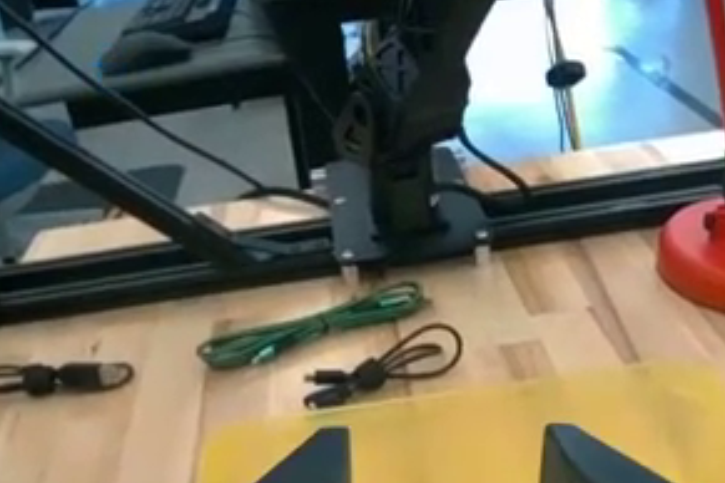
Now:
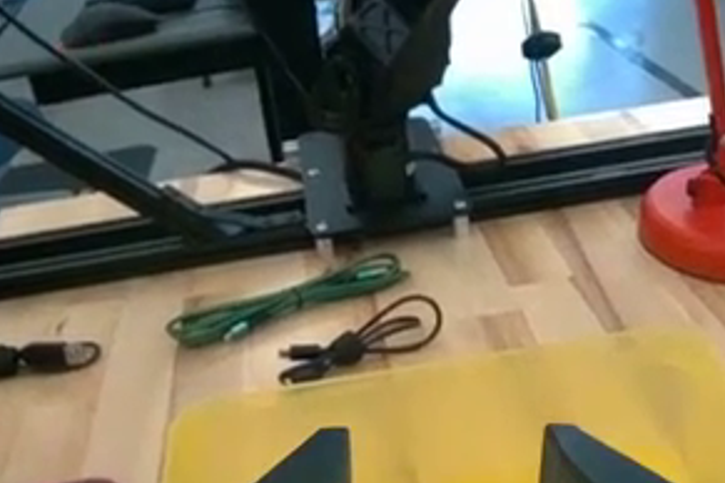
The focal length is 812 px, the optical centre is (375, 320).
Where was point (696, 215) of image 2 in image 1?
[712, 248]
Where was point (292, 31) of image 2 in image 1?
[321, 60]
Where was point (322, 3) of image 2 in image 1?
[351, 32]
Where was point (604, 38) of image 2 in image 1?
[630, 63]
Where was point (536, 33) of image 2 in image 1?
[560, 62]
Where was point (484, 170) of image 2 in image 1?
[506, 200]
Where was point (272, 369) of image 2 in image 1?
[298, 393]
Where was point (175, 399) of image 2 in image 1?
[204, 421]
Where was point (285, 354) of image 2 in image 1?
[310, 379]
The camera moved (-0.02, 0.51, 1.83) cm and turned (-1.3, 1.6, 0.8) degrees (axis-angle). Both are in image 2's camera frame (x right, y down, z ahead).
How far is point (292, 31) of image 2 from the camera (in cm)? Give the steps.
In image 1: (321, 60)
Lens distortion: small
Corrected for the turn = (321, 60) rotated by (1.3, -1.6, -0.8) degrees = (294, 40)
Disparity in y = 40 - 31 = 9 px, too small to triangulate
Estimated depth ≈ 108.1 cm
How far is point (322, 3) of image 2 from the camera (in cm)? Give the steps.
In image 1: (351, 32)
Lens distortion: small
Corrected for the turn = (351, 32) rotated by (1.3, -1.6, -0.8) degrees = (324, 11)
Disparity in y = 11 - 3 = 8 px, too small to triangulate
Estimated depth ≈ 109.0 cm
